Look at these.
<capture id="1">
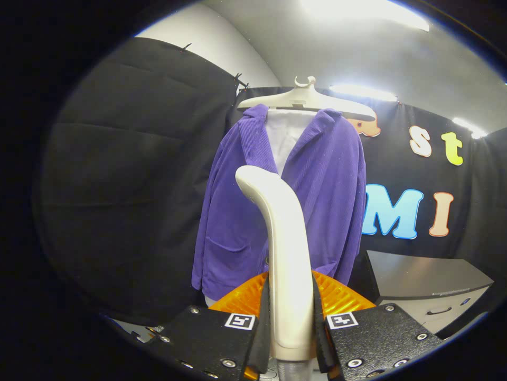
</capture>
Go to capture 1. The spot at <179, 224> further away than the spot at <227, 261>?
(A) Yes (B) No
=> A
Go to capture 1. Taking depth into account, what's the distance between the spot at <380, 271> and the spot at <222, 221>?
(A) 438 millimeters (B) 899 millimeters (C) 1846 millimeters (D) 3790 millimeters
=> A
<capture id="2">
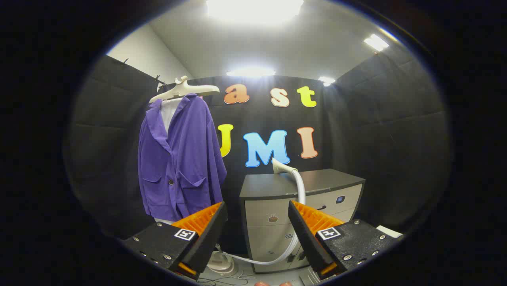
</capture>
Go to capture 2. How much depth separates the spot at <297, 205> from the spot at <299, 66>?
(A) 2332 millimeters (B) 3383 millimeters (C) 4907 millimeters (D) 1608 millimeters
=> A
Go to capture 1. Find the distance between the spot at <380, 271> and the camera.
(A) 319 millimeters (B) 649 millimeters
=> A
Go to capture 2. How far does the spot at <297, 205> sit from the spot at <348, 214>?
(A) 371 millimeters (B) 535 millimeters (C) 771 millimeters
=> B
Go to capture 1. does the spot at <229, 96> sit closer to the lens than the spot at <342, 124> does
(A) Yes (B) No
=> B
